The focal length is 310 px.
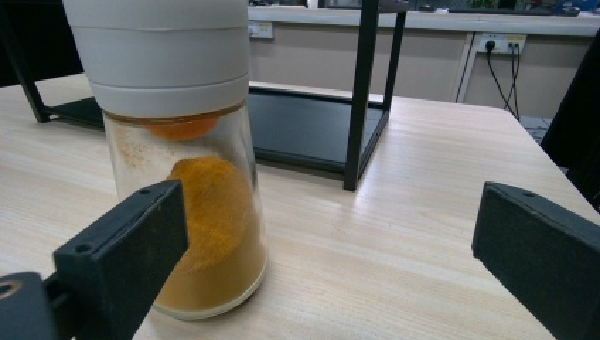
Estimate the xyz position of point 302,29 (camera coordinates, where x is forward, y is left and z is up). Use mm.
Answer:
(1581, -13, 726)

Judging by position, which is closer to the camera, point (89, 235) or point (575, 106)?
point (89, 235)

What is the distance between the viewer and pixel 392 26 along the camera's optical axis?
143.5 cm

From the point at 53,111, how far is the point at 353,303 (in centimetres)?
47.7

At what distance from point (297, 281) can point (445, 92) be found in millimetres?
1591

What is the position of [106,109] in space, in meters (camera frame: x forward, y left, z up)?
(0.124, 0.078, 0.025)

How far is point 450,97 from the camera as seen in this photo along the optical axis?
1.541m

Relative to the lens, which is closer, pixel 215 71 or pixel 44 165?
pixel 215 71

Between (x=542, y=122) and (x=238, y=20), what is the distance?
1786mm

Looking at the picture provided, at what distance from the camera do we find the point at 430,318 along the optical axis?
17.8 cm

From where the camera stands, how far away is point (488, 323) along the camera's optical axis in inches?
6.88

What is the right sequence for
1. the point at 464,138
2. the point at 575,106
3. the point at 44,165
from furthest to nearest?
the point at 575,106 → the point at 464,138 → the point at 44,165

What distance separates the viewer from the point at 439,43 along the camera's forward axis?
1442 millimetres

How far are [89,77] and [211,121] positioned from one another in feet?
0.160

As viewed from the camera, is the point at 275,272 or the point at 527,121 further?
the point at 527,121

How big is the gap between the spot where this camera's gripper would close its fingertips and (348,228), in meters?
0.144

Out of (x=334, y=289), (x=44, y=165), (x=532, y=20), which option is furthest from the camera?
(x=532, y=20)

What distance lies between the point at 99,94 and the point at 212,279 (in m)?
0.099

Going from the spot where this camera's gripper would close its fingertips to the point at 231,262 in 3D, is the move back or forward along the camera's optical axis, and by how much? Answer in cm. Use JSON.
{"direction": "forward", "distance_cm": 4.7}

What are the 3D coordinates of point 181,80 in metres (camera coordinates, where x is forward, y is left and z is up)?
(0.116, 0.045, 0.034)

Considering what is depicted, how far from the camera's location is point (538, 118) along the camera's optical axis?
1477 millimetres

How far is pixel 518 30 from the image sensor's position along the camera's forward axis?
1.298 metres

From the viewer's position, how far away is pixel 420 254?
0.733ft

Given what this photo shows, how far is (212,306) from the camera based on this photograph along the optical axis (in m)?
0.164

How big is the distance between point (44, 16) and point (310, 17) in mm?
1091

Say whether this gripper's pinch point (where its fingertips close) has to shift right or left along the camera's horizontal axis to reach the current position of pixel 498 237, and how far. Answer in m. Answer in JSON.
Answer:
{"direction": "right", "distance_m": 0.046}

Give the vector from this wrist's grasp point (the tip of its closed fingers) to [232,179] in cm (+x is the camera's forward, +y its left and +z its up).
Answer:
(3.5, 4.1, 0.2)
